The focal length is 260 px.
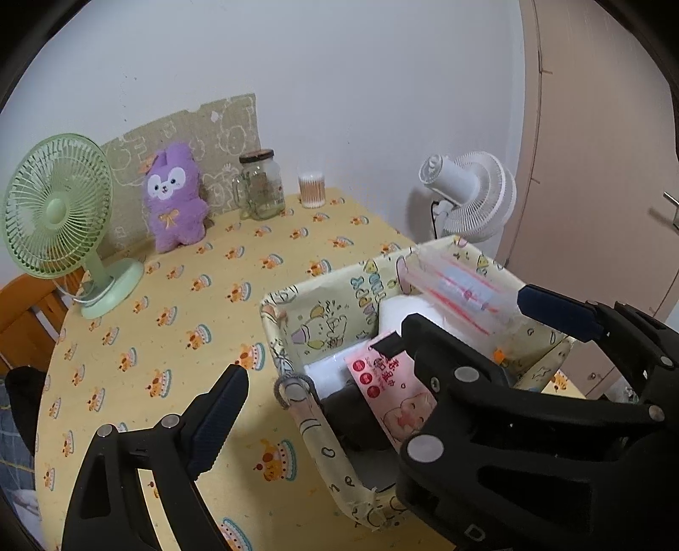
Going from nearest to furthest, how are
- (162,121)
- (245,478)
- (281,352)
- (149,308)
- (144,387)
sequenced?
1. (281,352)
2. (245,478)
3. (144,387)
4. (149,308)
5. (162,121)

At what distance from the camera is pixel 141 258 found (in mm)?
444

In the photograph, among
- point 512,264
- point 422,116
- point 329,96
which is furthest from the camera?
point 512,264

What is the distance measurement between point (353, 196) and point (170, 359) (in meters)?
0.62

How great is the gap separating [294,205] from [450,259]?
454 millimetres

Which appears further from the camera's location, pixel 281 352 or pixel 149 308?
pixel 149 308

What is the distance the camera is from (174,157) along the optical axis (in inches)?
15.77

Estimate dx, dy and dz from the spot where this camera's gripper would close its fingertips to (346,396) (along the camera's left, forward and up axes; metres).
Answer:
(-0.003, 0.043, -0.036)

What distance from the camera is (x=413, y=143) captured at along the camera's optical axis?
0.67 meters

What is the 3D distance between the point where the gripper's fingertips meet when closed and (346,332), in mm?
98

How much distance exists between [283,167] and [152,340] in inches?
19.18

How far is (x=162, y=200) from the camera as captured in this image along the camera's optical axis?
15.72 inches

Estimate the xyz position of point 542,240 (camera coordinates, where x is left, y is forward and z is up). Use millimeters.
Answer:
(-873, 878, 242)

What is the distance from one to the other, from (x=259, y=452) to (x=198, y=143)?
0.59m

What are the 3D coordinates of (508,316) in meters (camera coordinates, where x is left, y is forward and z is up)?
(-0.114, 0.154, -0.014)

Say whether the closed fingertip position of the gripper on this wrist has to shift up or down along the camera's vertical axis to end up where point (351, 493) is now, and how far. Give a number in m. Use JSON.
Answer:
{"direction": "down", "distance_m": 0.048}

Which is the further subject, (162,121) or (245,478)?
(162,121)

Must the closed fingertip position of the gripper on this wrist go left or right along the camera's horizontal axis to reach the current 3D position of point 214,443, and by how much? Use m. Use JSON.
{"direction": "left", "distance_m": 0.044}

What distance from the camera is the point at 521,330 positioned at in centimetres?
18.4

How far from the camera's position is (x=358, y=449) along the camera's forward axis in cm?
16.8

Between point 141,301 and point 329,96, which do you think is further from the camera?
point 329,96

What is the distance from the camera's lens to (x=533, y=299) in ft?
0.39

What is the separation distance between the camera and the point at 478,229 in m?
0.61

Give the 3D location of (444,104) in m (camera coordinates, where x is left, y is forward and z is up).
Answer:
(-0.322, 0.615, 0.606)

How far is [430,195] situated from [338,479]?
2.929 feet

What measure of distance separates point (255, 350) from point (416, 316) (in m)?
0.21

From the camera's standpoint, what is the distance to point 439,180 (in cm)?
58.3
